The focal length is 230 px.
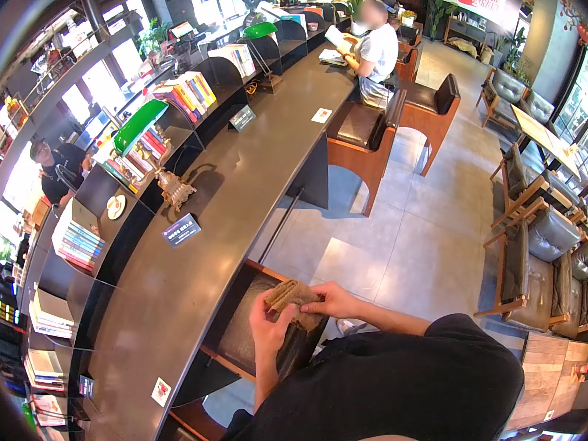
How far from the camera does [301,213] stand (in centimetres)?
180.3

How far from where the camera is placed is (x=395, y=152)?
1969 millimetres

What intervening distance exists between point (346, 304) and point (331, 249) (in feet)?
4.104

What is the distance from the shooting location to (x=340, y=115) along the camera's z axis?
1278mm

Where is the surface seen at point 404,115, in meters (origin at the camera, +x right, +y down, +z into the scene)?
(0.840, -0.821, 1.459)

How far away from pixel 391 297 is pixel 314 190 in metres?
0.953

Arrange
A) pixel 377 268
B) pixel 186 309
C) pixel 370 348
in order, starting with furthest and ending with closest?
1. pixel 377 268
2. pixel 186 309
3. pixel 370 348

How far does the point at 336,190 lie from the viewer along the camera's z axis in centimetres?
180.7

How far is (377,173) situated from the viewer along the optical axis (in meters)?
1.236

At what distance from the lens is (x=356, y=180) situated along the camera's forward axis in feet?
5.972

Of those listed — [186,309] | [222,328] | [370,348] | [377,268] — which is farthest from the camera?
[377,268]

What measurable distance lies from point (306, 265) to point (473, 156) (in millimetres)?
2300

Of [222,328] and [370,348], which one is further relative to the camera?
[222,328]

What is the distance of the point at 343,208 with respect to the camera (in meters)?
1.804

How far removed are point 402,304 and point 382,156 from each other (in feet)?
3.312

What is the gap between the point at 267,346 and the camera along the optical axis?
37.7 centimetres

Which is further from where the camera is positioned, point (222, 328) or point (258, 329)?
point (222, 328)

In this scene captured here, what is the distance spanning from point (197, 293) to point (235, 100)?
1.092 meters

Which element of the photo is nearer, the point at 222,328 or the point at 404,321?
the point at 404,321

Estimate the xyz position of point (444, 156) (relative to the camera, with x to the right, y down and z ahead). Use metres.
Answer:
(1.649, -0.714, 2.023)

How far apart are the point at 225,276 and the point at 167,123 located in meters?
0.872

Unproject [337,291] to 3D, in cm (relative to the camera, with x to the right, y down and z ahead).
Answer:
(8.8, 14.4, 43.8)

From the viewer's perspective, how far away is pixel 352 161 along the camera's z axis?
1.271 metres
